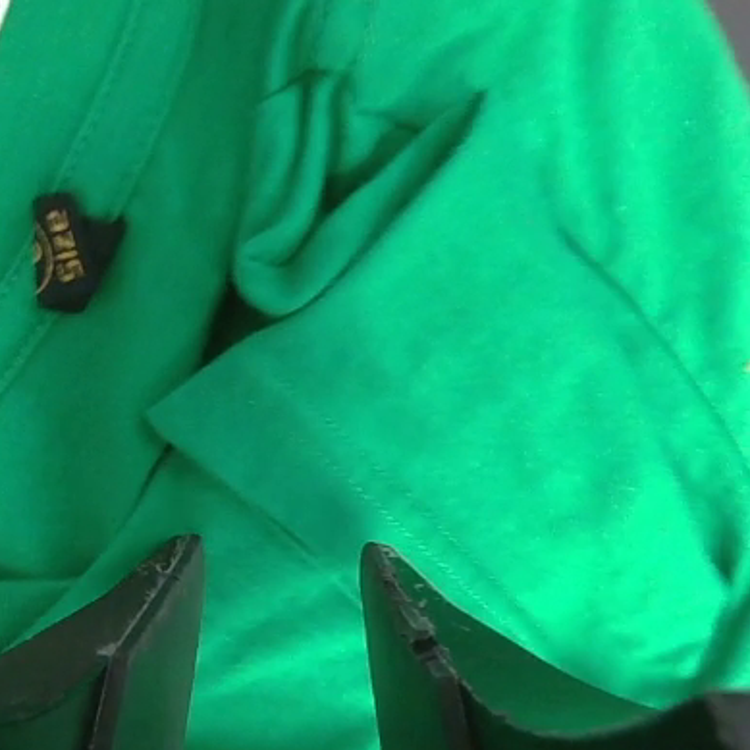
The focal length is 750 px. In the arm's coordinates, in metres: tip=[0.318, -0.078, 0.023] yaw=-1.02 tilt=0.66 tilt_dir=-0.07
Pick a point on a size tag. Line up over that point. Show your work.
Size tag: at (76, 245)
Where the gripper would land: (271, 557)
Offset right in the image ≈ -0.035 m
Offset up in the image ≈ 0.061 m
Image right, in the arm's axes = (cos(yaw), sin(yaw)) = (cos(-1.02), sin(-1.02)) = (0.523, -0.852)
Image up, in the arm's axes = (-sin(yaw), cos(yaw)) = (0.852, 0.523)
Move = offset right × image right + offset up × image up = -0.035 × (0.523, -0.852) + 0.061 × (0.852, 0.523) = (0.034, 0.062) m
Goal = tip + move = (0.318, -0.078) + (0.034, 0.062) = (0.352, -0.016) m
Distance to move = √(0.034² + 0.062²) = 0.071 m
Lined up to begin with (within 0.02 m)? 0.071 ≥ 0.02, so no
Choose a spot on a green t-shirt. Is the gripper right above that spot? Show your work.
Green t-shirt: at (567, 351)
Where the gripper would land: (271, 557)
Offset right in the image ≈ 0.067 m
Offset up in the image ≈ 0.039 m
Image right, in the arm's axes = (cos(yaw), sin(yaw)) = (cos(-1.02), sin(-1.02)) = (0.523, -0.852)
Image up, in the arm's axes = (-sin(yaw), cos(yaw)) = (0.852, 0.523)
Move = offset right × image right + offset up × image up = 0.067 × (0.523, -0.852) + 0.039 × (0.852, 0.523) = (0.068, -0.037) m
Goal = tip + move = (0.318, -0.078) + (0.068, -0.037) = (0.386, -0.115) m
Distance to move = √(0.068² + (-0.037)²) = 0.077 m
Lined up (within 0.02 m)? 0.077 ≥ 0.02, so no
